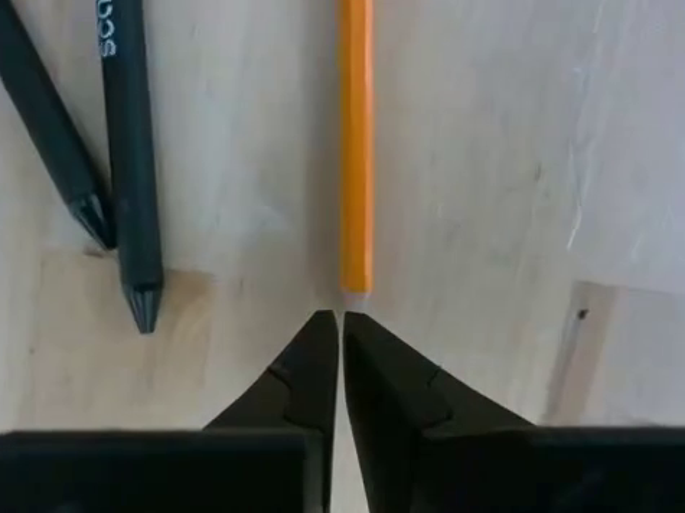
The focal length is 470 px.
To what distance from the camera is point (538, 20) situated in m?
0.110

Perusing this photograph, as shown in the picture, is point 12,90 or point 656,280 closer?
point 12,90

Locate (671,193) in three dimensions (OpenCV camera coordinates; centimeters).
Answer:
(7.8, -1.5, 11.8)

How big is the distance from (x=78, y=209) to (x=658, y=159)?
136mm

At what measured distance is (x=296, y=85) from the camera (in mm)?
109

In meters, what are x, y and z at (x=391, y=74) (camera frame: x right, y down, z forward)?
(0.011, -0.042, 0.110)

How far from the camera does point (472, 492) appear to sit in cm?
4.7

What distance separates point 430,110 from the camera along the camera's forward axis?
0.112m

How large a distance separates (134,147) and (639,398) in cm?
13.8

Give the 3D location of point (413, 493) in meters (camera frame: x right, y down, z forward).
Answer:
(0.009, 0.032, 0.063)

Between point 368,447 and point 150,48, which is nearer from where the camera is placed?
point 368,447

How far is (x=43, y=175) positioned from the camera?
108mm

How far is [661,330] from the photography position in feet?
0.403

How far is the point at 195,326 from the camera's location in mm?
116

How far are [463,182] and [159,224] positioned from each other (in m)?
0.073

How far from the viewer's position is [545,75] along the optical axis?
11.2 cm

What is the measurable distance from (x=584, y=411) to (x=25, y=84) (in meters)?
0.156

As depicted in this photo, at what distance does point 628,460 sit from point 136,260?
0.318 feet

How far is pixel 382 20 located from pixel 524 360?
0.089 metres

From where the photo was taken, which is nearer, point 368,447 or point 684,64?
point 368,447

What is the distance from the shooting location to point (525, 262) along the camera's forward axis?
0.118 m
